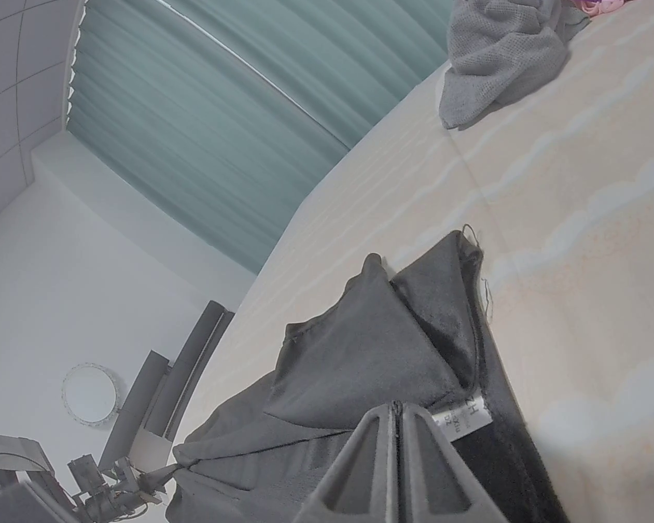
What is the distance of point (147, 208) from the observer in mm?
2384

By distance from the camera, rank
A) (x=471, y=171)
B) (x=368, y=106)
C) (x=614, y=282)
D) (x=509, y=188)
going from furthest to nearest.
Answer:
(x=368, y=106)
(x=471, y=171)
(x=509, y=188)
(x=614, y=282)

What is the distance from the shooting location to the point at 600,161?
0.289 ft

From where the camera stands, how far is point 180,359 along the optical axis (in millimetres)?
2012

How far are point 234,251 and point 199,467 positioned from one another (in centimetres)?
241.4

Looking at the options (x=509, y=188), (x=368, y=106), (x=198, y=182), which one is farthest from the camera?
(x=198, y=182)

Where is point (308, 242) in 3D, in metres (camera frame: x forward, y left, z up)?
(0.571, 0.038, 0.040)

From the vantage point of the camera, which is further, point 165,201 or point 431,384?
point 165,201

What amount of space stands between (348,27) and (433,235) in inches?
60.93

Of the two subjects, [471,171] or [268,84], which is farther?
[268,84]

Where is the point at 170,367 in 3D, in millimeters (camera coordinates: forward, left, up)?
(2024, 1303, -832)

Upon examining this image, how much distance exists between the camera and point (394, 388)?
4.05 inches

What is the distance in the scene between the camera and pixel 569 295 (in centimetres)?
7.6

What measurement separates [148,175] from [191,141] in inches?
24.59

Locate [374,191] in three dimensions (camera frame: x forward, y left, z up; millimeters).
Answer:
(403, -70, 108)

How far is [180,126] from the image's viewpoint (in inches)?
71.31

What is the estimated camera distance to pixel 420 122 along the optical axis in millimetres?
439

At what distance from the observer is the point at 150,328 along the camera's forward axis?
2097 mm

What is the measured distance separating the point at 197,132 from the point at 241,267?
52.56 inches

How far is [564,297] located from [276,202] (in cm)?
211.1

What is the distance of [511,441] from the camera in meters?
0.065

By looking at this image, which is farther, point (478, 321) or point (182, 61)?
point (182, 61)

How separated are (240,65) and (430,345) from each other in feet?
6.284
